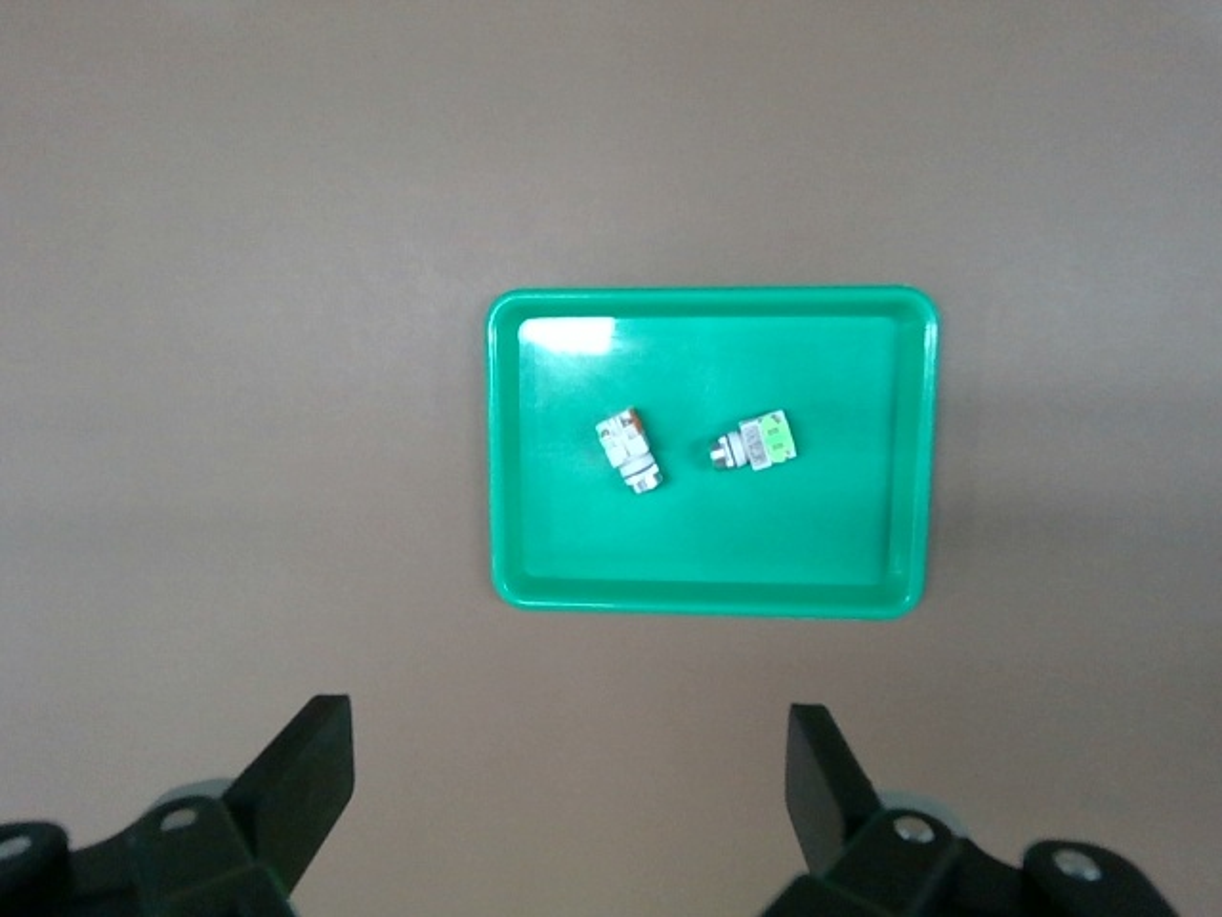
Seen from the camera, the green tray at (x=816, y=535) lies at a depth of 59.2 cm.
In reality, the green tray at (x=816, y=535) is 33.6 cm wide.
